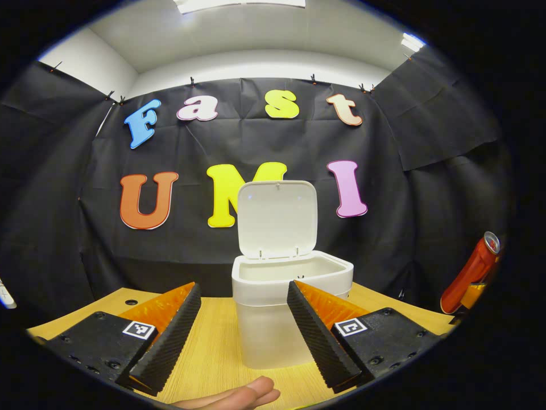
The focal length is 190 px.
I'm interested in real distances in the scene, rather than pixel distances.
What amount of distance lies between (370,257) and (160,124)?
1.223 metres

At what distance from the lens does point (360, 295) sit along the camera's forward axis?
0.545 m

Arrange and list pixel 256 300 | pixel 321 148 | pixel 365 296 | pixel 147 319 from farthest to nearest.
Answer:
pixel 321 148 → pixel 365 296 → pixel 256 300 → pixel 147 319

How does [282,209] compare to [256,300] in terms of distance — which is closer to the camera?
[256,300]

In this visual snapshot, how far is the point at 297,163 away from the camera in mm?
771

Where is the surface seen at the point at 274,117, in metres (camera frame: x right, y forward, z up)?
(0.025, 0.807, 0.487)

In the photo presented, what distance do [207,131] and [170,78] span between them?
633 mm

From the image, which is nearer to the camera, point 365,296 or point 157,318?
point 157,318

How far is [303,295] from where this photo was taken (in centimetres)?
12.0

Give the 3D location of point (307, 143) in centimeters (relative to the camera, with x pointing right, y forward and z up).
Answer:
(17.2, 80.4, 32.6)

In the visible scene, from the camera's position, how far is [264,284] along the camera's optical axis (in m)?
0.198

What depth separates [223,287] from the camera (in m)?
0.620

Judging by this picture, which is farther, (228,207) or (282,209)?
(228,207)

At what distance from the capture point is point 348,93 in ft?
3.017

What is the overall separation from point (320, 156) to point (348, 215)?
0.317 metres

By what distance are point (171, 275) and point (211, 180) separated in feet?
1.509

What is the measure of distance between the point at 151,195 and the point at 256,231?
52.3cm

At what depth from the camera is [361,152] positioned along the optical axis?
802 mm

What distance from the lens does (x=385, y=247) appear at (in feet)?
2.486

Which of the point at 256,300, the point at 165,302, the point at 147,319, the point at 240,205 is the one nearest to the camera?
the point at 147,319

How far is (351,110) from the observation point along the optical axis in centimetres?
87.6

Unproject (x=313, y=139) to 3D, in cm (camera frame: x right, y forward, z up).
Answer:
(20.2, 80.8, 35.0)

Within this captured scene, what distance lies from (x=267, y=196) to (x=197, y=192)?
405 millimetres
